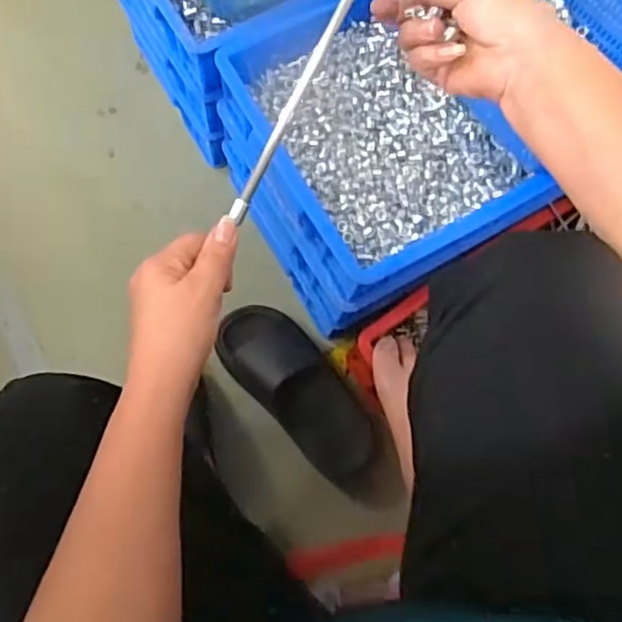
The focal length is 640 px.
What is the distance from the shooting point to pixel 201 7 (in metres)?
0.731

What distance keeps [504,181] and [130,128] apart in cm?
57.7

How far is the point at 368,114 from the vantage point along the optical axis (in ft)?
2.356

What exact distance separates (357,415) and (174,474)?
42.5 cm

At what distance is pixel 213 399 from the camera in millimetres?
899

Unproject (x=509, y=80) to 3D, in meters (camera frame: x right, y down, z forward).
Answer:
(0.125, -0.149, 0.401)

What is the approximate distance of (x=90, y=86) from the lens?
0.946m

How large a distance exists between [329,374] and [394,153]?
274mm

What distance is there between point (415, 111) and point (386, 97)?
38 millimetres

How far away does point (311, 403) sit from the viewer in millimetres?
805

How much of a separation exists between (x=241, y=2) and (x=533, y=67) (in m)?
0.447

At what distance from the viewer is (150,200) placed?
3.149ft

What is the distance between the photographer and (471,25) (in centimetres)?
40.6

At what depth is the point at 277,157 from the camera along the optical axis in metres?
0.635

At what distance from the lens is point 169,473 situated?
40.0cm

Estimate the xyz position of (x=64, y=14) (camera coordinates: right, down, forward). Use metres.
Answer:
(-0.412, -0.494, 0.961)

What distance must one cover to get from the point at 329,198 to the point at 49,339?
453 millimetres

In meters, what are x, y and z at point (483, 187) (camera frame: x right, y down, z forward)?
(0.182, -0.139, 0.697)
